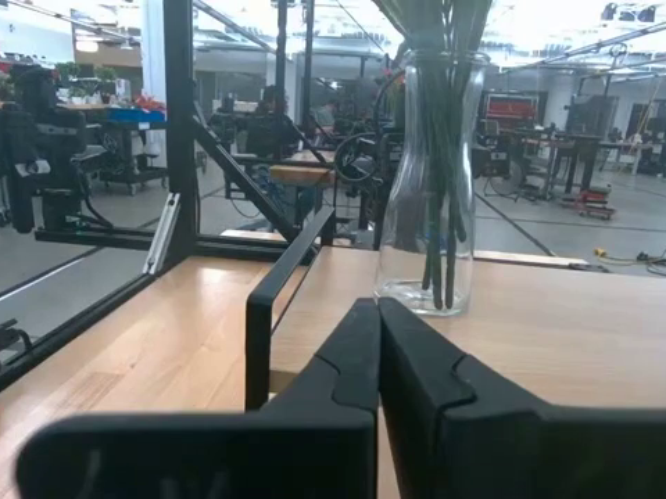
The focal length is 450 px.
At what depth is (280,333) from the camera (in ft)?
0.70

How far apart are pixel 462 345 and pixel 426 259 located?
5.8cm

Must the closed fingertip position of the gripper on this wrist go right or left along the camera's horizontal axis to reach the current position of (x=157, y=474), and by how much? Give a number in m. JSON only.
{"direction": "left", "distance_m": 0.025}

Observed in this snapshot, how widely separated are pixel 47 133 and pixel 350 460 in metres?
0.87

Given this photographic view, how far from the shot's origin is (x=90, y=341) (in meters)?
0.48

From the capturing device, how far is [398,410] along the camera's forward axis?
0.08m

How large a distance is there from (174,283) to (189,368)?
0.794 ft

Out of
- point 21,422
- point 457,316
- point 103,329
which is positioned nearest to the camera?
point 457,316

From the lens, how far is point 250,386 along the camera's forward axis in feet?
0.63

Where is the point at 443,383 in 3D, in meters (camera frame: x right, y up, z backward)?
(0.016, -0.020, -0.066)

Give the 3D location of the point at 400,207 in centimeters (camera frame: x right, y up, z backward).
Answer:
(4.1, 2.6, -27.0)

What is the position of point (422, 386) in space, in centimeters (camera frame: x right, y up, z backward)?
(1.4, -2.1, -6.9)

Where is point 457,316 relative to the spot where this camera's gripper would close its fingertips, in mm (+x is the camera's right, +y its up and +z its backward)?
(59, -20, -143)

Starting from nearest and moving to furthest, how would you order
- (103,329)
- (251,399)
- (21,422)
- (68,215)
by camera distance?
(251,399), (21,422), (103,329), (68,215)

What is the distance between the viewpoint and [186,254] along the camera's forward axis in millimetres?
778

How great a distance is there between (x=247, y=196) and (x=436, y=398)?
707 mm

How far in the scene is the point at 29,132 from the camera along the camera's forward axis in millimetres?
722

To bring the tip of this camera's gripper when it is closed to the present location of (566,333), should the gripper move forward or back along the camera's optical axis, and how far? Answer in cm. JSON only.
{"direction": "forward", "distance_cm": 13.4}

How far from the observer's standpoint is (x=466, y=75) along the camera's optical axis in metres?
0.24

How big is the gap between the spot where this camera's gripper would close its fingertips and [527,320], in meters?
0.18

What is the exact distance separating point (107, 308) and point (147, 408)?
226 mm

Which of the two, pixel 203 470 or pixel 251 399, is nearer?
pixel 203 470

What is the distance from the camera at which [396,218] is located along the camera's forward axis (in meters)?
0.27

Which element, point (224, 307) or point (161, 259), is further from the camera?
point (161, 259)

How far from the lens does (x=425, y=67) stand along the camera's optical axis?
0.24 metres

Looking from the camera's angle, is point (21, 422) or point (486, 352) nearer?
point (486, 352)
